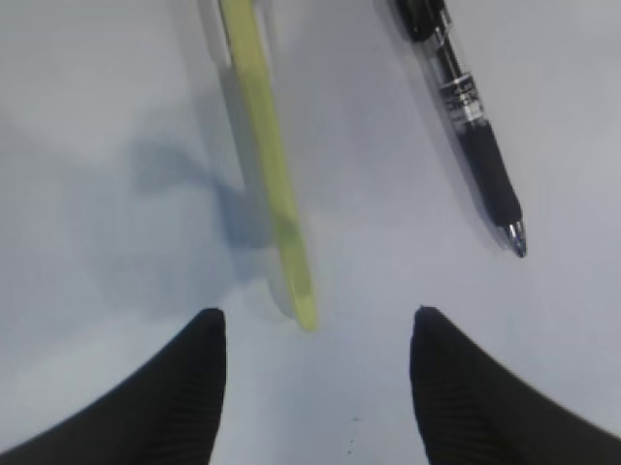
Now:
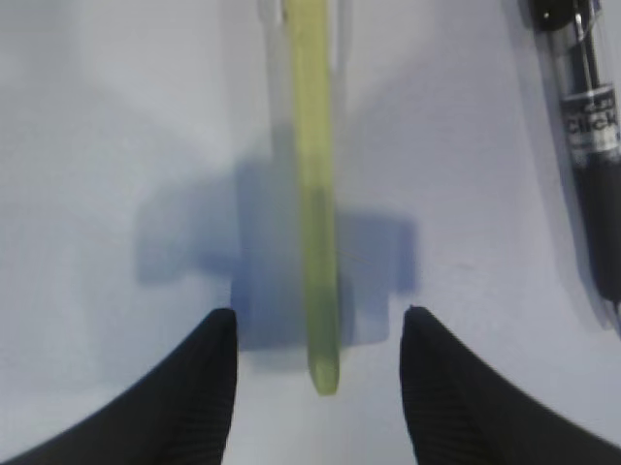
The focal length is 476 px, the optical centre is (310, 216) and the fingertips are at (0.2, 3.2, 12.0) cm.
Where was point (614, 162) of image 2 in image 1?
[483, 126]
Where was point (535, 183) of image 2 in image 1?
[432, 150]
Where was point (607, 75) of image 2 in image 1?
[465, 66]
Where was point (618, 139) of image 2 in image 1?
[481, 110]
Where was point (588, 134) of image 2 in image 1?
[460, 109]
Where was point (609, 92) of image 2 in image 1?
[468, 78]
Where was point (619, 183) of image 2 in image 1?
[489, 141]
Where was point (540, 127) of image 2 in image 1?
[428, 110]
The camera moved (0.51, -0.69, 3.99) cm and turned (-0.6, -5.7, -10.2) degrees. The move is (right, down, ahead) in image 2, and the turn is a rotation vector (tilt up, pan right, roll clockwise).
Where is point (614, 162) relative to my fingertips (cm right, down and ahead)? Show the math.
Match in image 1: (483, 126)
Lens distortion: small
Corrected for the turn = (483, 126) rotated by (0.6, 5.7, 10.2) degrees = (554, 155)
Parallax in x = 554 − 614 = -60 px
Pixels from centre = 554 − 310 = 244 px
Depth = (focal length × move right − pixels from centre × move ahead) ÷ parallax = (476 × 0.51 − 244 × 3.99) ÷ (-60) = (242.76 − 973.56) ÷ (-60) = -730.8 ÷ (-60) = 12.2 cm
Right of the camera = (x − centre x) × depth ÷ focal length = (614 − 310) × 12.2 ÷ 476 = 7.8 cm
Down from the camera = (y − centre y) × depth ÷ focal length = (162 − 216) × 12.2 ÷ 476 = -1.4 cm
From the fingertips = (right, down, depth) − fingertips = (7.8, -1.4, 12.2) − (0.2, 3.2, 12.0) = (7.6, -4.6, 0.2) cm
Between the fingers? no
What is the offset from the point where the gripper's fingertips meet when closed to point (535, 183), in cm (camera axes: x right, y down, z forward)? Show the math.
Match in image 1: (432, 150)
Lens distortion: small
Corrected for the turn = (432, 150) rotated by (0.6, 5.7, 10.2) degrees = (495, 170)
Parallax in x = 495 − 535 = -40 px
Pixels from centre = 495 − 310 = 185 px
Depth = (focal length × move right − pixels from centre × move ahead) ÷ parallax = (476 × 0.51 − 185 × 3.99) ÷ (-40) = (242.76 − 738.15) ÷ (-40) = -495.39 ÷ (-40) = 12.4 cm
Right of the camera = (x − centre x) × depth ÷ focal length = (535 − 310) × 12.4 ÷ 476 = 5.9 cm
Down from the camera = (y − centre y) × depth ÷ focal length = (183 − 216) × 12.4 ÷ 476 = -0.9 cm
From the fingertips = (right, down, depth) − fingertips = (5.9, -0.9, 12.4) − (0.2, 3.2, 12.0) = (5.7, -4.1, 0.4) cm
Between the fingers? no
